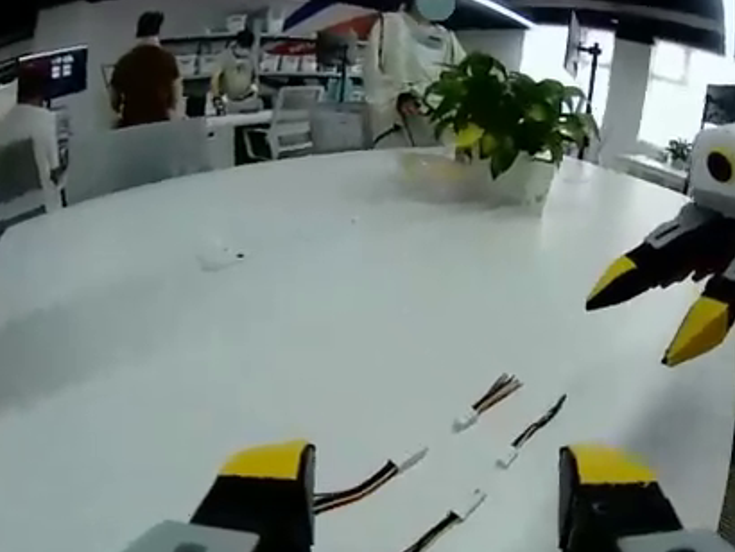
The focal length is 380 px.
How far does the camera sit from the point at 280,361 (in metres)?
0.327

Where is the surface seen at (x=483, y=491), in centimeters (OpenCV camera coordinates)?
(6.8, 14.1, 20.8)

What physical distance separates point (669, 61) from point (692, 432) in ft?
17.592

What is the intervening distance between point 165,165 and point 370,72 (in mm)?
907

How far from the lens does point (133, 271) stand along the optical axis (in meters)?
0.468

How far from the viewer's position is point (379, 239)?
57.3cm

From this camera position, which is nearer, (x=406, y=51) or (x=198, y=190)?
(x=198, y=190)

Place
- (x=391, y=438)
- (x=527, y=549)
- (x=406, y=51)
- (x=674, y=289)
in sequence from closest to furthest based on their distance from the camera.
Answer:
(x=527, y=549)
(x=391, y=438)
(x=674, y=289)
(x=406, y=51)

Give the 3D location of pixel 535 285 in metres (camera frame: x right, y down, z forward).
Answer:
(0.214, 0.013, 0.453)

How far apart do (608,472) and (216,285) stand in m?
0.444

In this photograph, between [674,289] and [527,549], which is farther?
[674,289]

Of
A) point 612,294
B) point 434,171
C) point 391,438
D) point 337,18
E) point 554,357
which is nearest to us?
point 612,294

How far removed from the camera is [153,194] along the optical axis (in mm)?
813

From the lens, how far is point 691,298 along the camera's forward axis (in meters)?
0.420

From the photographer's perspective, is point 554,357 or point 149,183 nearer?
point 554,357

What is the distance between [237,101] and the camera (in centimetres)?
361.2

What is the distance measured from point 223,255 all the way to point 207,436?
1.045ft

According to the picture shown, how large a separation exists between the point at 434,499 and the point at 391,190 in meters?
0.700

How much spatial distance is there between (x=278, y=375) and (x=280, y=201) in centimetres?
49.6

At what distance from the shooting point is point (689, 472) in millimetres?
182

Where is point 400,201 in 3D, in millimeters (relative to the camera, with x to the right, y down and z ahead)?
(65, -150, 754)

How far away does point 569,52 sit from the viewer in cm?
157.4

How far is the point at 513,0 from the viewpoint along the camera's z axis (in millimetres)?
4177
